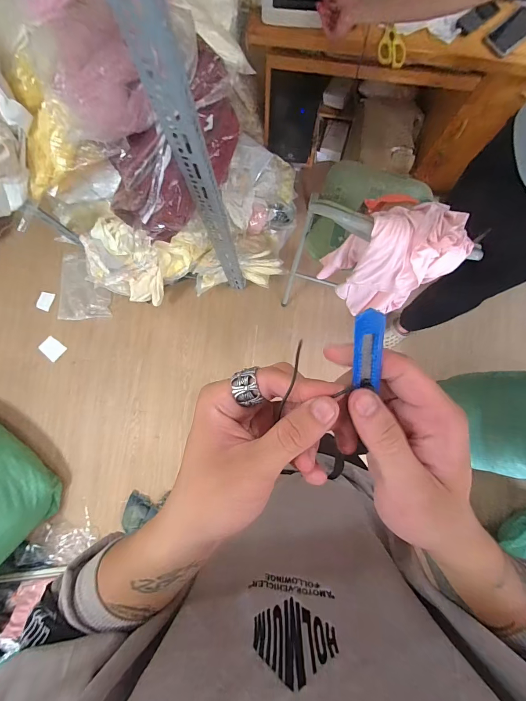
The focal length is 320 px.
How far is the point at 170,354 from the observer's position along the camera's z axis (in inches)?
59.35

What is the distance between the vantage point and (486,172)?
873 millimetres

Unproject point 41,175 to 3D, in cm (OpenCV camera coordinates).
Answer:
(-46.9, -37.1, 67.9)

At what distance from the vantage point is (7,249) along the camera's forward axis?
153.7 centimetres

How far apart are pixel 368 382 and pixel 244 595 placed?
0.746 ft

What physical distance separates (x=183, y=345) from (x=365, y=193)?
982 mm

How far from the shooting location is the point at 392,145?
131.3cm

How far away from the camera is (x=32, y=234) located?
153.5 cm

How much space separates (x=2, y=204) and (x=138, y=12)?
0.547 meters

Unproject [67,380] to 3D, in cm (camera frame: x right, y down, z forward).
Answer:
(-89.5, 14.0, 146.8)

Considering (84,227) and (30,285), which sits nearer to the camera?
(84,227)

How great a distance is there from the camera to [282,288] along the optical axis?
1.494 metres

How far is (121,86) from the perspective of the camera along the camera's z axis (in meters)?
0.540

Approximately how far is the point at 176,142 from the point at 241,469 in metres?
0.624

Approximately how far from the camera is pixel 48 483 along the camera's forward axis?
1.365 m

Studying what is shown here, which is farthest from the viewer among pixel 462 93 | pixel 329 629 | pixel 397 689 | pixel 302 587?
pixel 462 93

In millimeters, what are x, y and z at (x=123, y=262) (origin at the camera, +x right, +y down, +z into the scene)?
(-541, -341, 1241)

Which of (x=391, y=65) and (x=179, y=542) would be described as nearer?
(x=179, y=542)

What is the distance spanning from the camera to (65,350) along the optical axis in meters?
1.493

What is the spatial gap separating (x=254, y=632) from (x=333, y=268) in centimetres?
91.9

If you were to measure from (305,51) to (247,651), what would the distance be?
1410 millimetres

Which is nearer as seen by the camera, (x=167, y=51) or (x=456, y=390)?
(x=167, y=51)

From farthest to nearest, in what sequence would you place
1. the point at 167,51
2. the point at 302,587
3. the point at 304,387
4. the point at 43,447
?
the point at 43,447 > the point at 167,51 > the point at 302,587 > the point at 304,387
